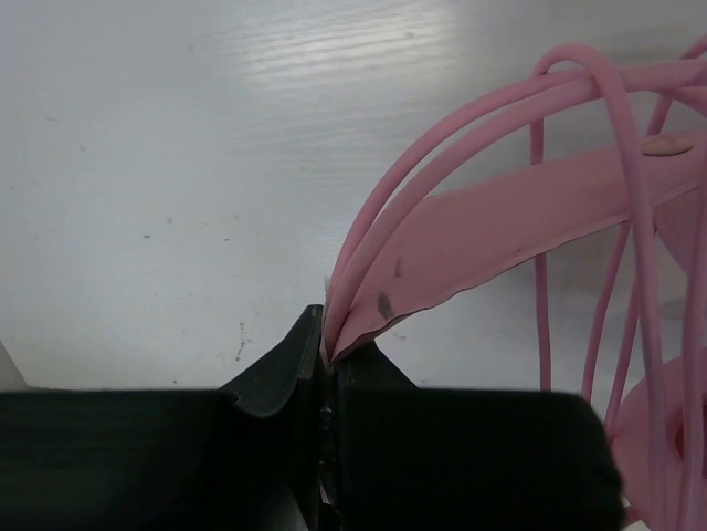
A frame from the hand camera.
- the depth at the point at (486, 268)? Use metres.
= 0.097
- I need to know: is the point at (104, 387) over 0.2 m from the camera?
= Yes
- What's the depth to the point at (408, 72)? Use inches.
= 8.4
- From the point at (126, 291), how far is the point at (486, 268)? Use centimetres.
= 31.5
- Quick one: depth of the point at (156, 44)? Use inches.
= 9.3
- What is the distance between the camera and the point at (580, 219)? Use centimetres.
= 9.6
